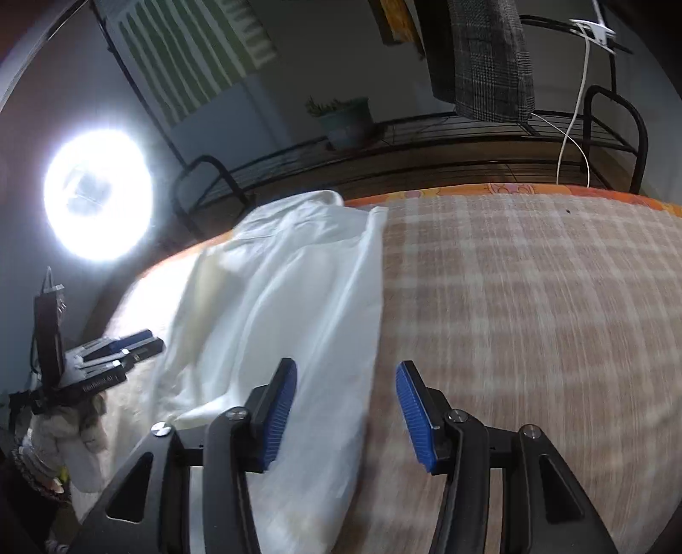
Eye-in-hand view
Question: What's the depth to the point at (474, 318)? [centimeters] Tell me briefly.
Answer: Depth: 15.5cm.

Question: What's the depth to the shirt at (289, 307)? [centimeters] Tell me briefly.
Answer: Depth: 19.4cm.

Question: What's the depth to the point at (251, 460)? [centimeters] Tell me briefly.
Answer: Depth: 6.3cm.

Question: What's the depth to the point at (195, 462)? [centimeters] Tell me briefly.
Answer: Depth: 6.2cm.

